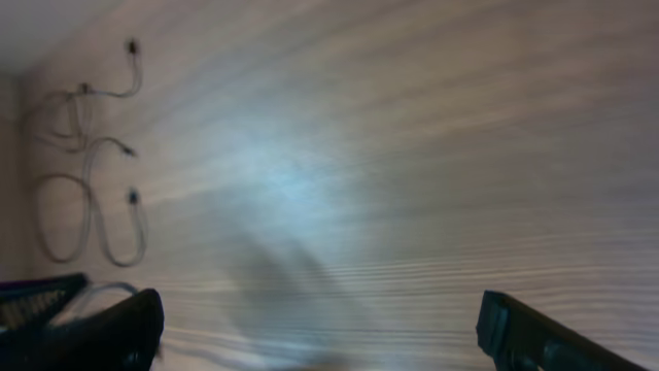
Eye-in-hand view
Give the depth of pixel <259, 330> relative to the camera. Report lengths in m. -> 0.451 metres
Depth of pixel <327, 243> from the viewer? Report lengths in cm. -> 40.9 centimetres
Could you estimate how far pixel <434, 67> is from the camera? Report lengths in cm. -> 35.9 centimetres
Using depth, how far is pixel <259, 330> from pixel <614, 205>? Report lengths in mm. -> 418 millimetres
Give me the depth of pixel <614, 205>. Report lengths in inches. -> 11.4 inches
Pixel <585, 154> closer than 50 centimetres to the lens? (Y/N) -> Y
